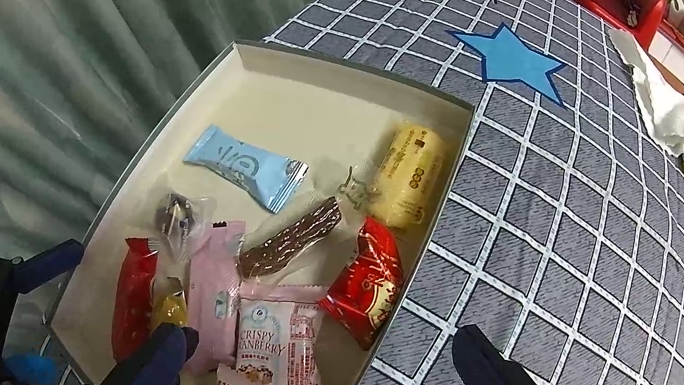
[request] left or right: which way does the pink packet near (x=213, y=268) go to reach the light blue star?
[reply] right
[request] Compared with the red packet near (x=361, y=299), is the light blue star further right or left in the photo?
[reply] right
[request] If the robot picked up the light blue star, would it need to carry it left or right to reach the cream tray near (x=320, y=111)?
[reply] left
